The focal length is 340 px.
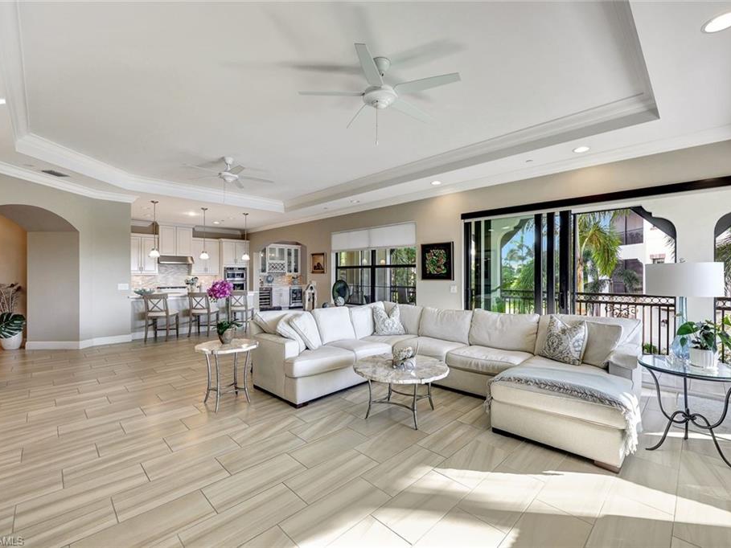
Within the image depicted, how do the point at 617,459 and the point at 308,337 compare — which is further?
the point at 308,337

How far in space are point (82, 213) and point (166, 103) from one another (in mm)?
4067

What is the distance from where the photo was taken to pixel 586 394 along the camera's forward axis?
93.1 inches

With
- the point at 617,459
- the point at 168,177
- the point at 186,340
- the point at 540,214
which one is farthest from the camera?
the point at 186,340

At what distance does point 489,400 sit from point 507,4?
2905 mm

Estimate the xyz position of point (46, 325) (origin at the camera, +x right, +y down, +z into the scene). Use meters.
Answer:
(-5.55, 0.90, 6.12)

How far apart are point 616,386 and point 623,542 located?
3.74 ft

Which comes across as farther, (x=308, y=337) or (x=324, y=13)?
(x=308, y=337)

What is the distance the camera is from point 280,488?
216 cm

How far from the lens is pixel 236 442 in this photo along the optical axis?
277cm

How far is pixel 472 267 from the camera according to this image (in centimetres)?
545

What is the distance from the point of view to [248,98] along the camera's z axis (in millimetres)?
3153

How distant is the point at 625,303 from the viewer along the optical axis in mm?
4656

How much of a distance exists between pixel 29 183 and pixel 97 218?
3.58 feet

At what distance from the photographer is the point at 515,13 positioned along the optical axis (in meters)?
2.03

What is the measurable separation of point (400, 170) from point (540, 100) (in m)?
2.40

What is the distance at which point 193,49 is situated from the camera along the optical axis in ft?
8.14

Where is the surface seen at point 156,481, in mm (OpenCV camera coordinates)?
(-1368, 1367, 2277)

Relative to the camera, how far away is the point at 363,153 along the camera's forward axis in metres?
4.52

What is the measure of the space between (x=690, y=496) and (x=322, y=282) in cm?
696

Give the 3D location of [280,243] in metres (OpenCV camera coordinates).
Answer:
(-2.85, -1.02, 11.54)

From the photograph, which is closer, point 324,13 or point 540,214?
point 324,13

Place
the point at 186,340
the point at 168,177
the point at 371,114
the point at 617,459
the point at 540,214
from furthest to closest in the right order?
the point at 186,340 > the point at 168,177 > the point at 540,214 > the point at 371,114 > the point at 617,459
